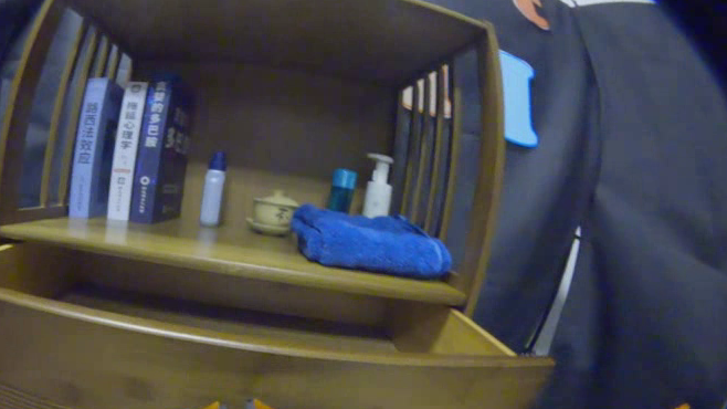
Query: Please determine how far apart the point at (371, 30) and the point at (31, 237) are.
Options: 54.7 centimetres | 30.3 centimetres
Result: 54.7 centimetres
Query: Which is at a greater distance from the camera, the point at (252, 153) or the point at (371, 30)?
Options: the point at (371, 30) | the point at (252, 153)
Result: the point at (252, 153)
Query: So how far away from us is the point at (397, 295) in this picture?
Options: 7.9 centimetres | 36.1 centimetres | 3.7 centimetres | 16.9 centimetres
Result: 36.1 centimetres
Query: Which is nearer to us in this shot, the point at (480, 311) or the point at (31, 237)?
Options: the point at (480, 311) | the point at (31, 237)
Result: the point at (31, 237)
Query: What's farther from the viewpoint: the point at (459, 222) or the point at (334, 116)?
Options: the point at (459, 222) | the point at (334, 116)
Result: the point at (459, 222)
